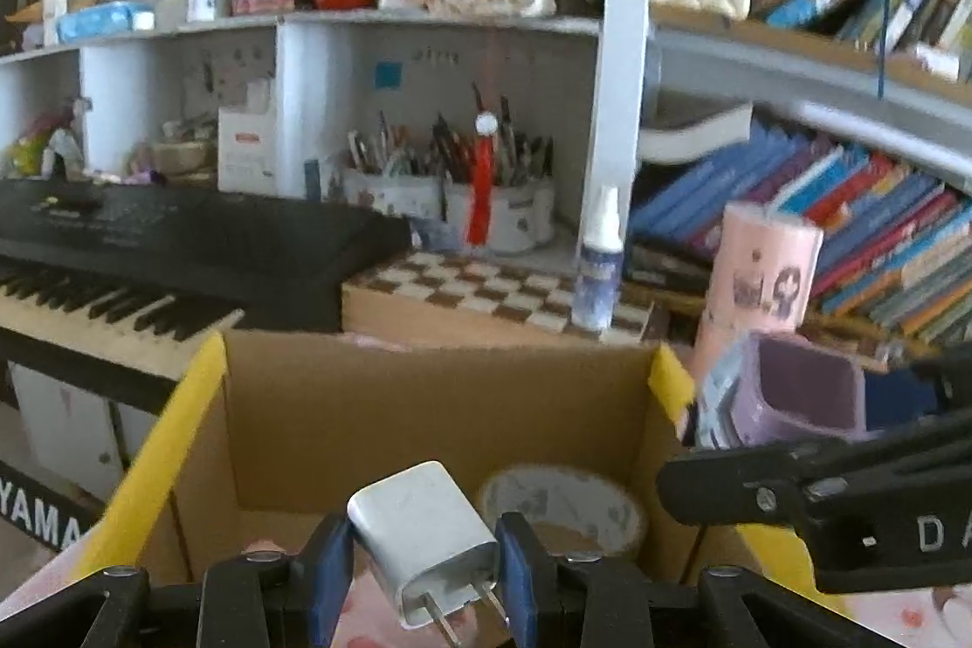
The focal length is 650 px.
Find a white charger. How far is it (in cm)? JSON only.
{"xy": [423, 542], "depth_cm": 13.6}
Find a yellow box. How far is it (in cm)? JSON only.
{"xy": [148, 481], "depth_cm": 21.9}
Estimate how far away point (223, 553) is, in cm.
32.8
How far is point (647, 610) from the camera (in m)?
0.083
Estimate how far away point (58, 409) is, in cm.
119.0
